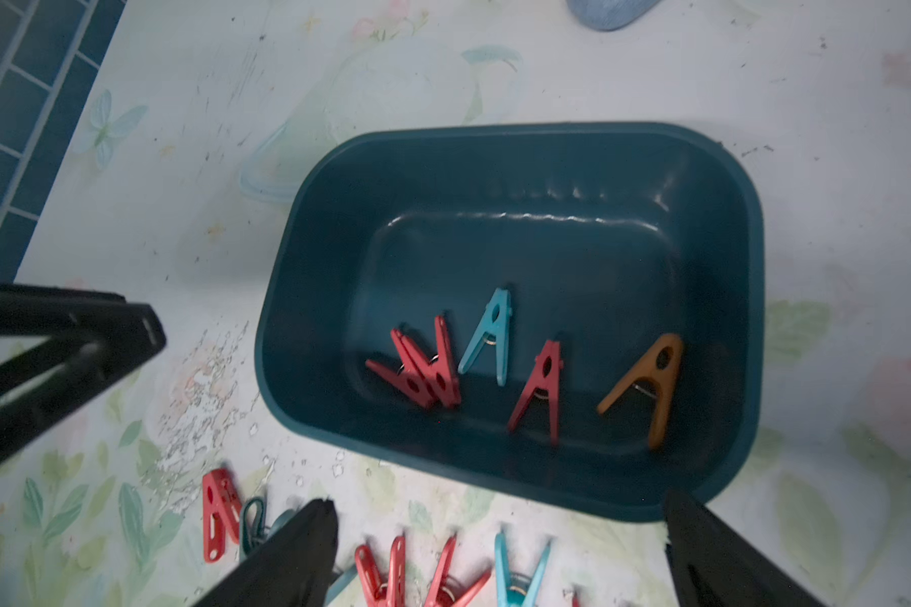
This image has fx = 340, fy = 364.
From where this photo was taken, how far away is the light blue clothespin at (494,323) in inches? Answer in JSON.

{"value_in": 8.5}

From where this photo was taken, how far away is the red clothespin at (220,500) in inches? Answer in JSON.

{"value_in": 9.6}

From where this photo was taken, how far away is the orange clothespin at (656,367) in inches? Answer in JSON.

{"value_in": 7.3}

